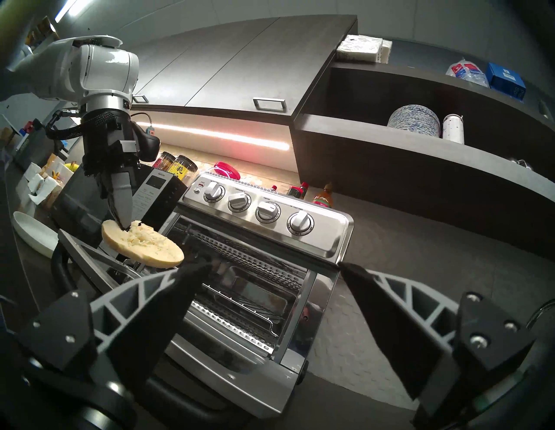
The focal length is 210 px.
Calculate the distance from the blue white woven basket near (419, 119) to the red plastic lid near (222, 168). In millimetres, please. 731
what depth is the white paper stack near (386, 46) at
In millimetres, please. 797
